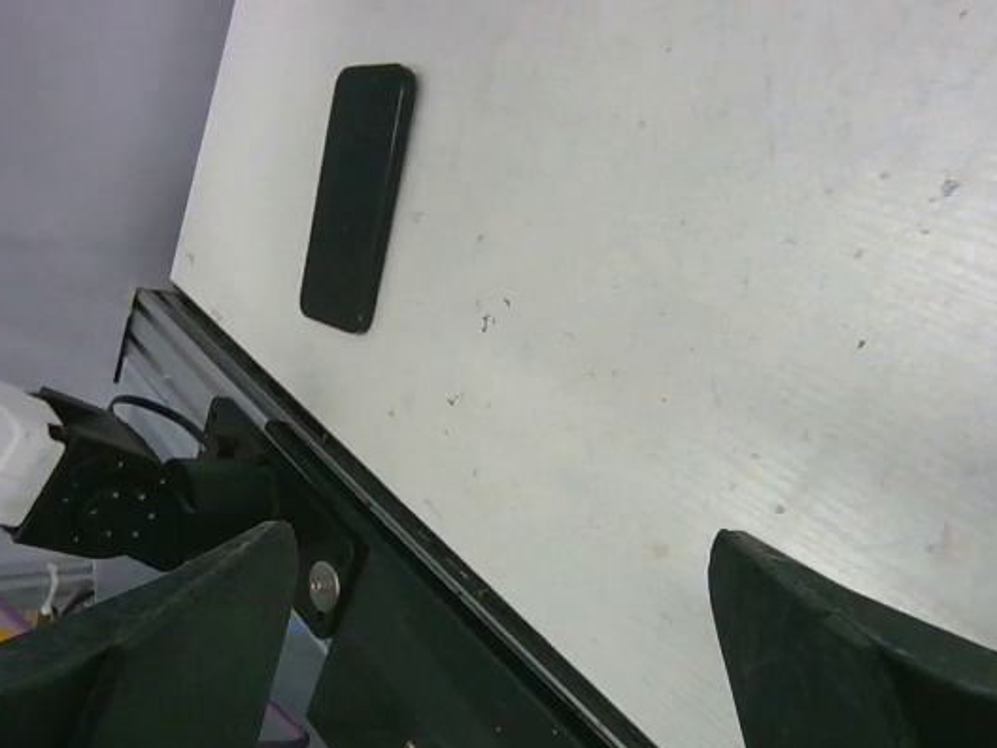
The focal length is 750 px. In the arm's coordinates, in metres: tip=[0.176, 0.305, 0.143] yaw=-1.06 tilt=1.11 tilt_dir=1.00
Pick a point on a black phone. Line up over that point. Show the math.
Black phone: at (357, 197)
Spot straight below the gripper: (796, 522)
Error right in the picture ≈ -0.244 m
Error up in the picture ≈ 0.174 m
Picture right, in the arm's axes = (cos(yaw), sin(yaw)) = (cos(-1.06), sin(-1.06)) = (0.489, -0.872)
Picture up, in the arm's axes = (-sin(yaw), cos(yaw)) = (0.872, 0.489)
Move = error right × picture right + error up × picture up = -0.244 × (0.489, -0.872) + 0.174 × (0.872, 0.489) = (0.032, 0.298) m
New position = tip + move = (0.176, 0.305) + (0.032, 0.298) = (0.208, 0.603) m
Length of the move = √(0.032² + 0.298²) = 0.300 m
Already lined up (within 0.02 m)? 0.300 ≥ 0.02, so no
